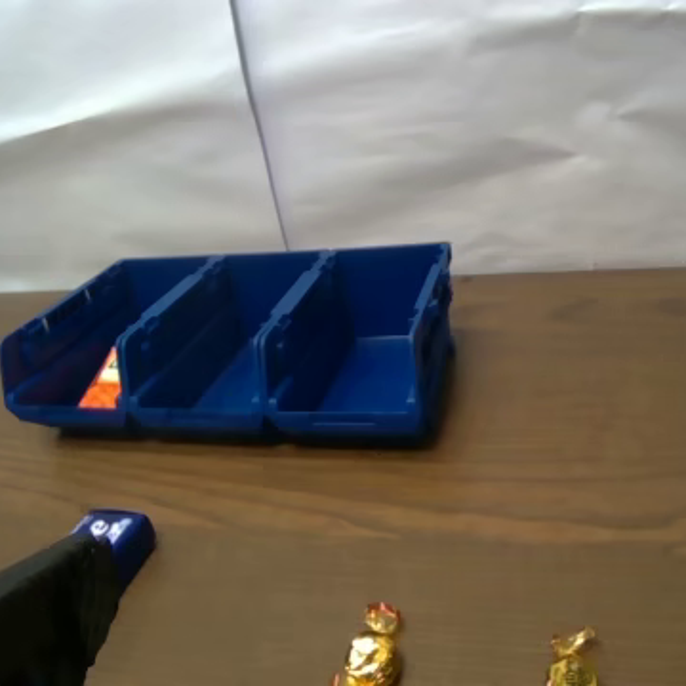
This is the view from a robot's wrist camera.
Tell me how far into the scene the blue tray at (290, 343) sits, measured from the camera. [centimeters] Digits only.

40

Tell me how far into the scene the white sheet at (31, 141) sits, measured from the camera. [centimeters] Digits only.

63

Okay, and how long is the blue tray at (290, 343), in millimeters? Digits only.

310

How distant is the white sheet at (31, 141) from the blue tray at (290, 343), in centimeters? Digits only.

44

